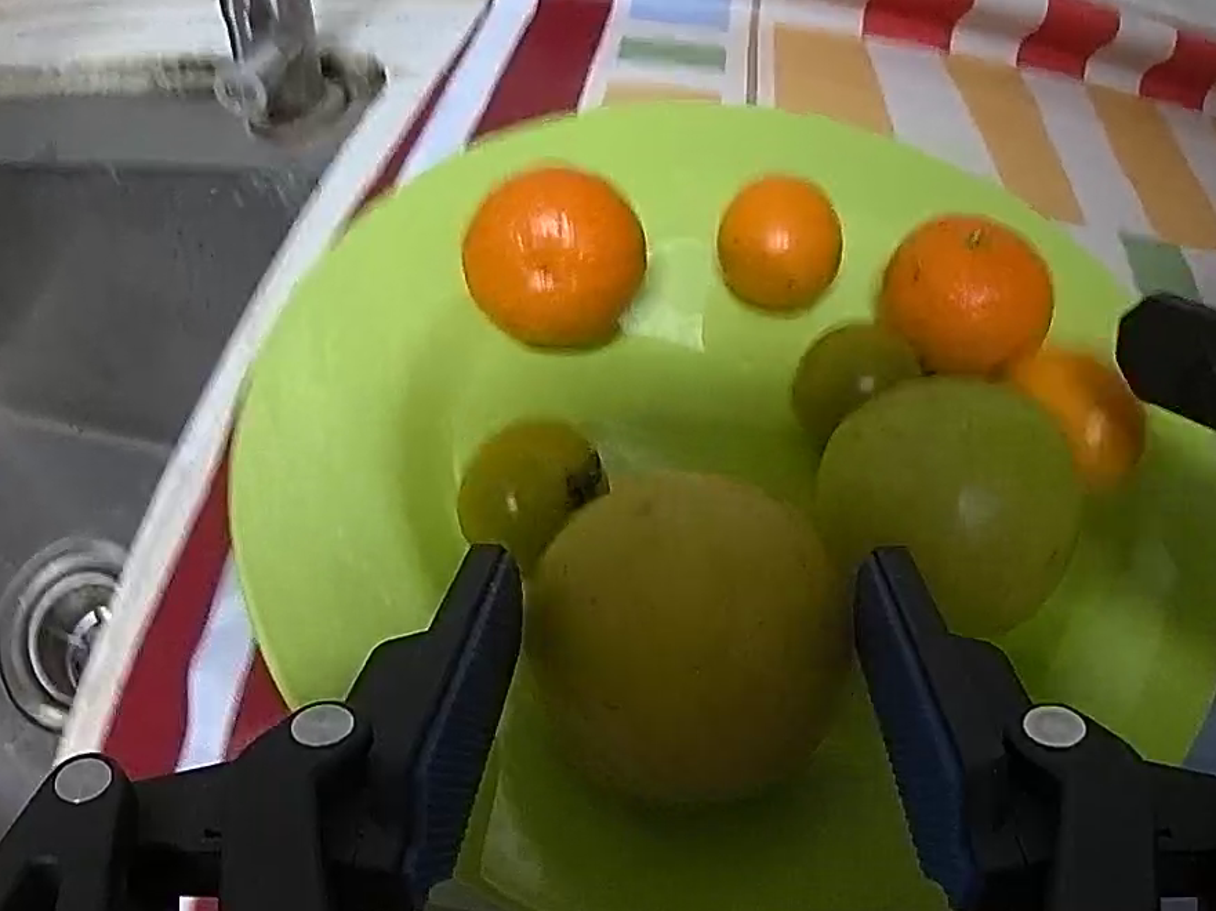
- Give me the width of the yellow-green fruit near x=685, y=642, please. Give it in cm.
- It measures about 4.3cm.
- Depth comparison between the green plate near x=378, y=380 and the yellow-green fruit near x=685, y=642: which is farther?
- The green plate.
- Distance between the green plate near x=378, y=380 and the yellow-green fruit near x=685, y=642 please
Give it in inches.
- Estimated: 4.1in.
